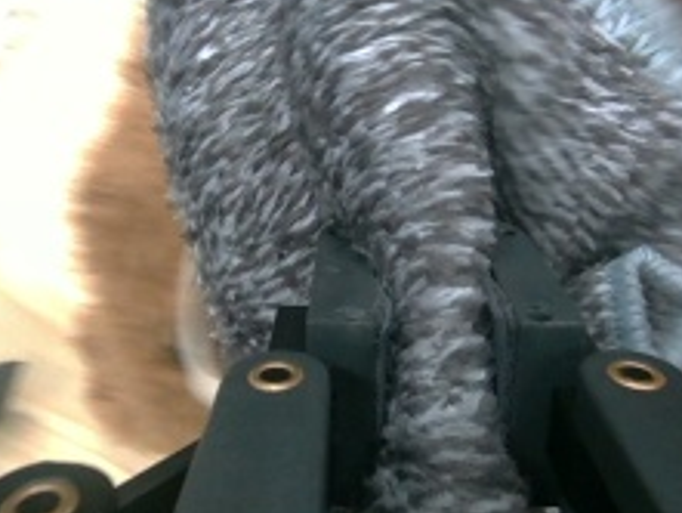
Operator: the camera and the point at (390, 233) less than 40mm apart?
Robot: No
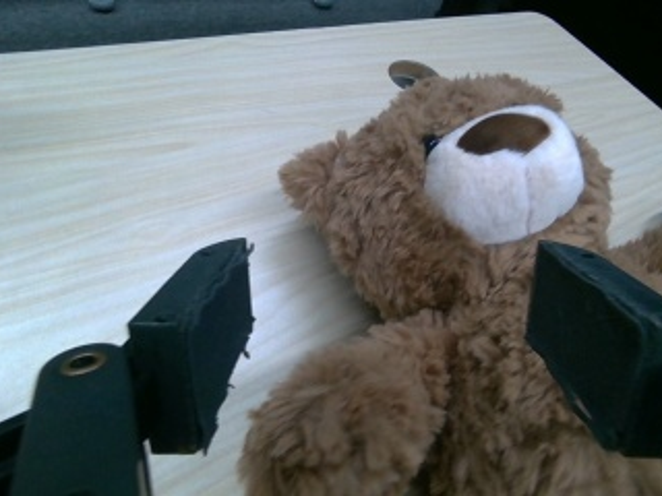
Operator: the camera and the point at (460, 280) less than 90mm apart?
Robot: No
